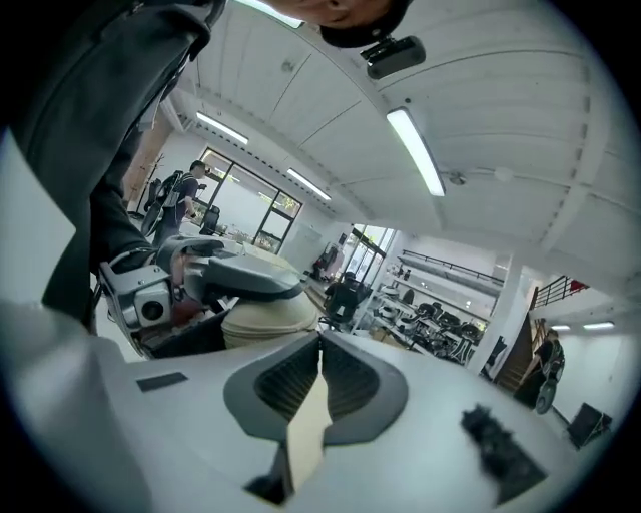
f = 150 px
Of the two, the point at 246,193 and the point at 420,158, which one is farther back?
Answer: Of the point at 246,193 and the point at 420,158, the one farther from the camera is the point at 246,193.
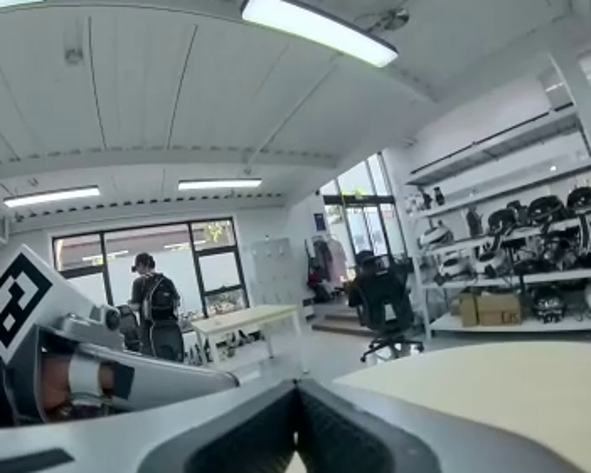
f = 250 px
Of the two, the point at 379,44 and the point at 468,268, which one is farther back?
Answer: Of the point at 379,44 and the point at 468,268, the one farther from the camera is the point at 468,268.
